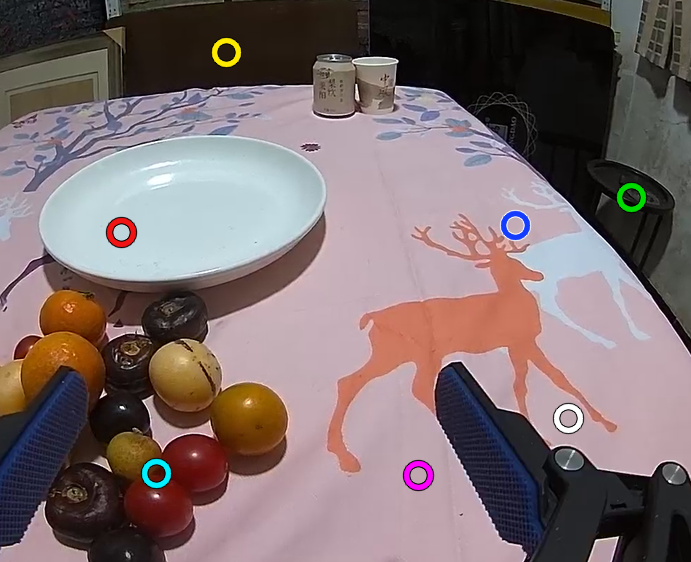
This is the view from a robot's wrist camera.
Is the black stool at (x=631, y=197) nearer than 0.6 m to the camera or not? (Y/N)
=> N
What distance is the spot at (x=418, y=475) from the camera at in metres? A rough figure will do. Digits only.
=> 0.20
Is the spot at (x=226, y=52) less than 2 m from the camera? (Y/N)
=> Y
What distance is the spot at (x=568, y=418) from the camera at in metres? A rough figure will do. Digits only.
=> 0.23
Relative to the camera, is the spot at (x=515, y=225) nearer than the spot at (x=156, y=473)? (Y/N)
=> N
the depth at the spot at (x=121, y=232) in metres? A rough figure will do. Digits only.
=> 0.35
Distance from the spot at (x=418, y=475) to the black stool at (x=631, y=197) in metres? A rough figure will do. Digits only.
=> 1.39
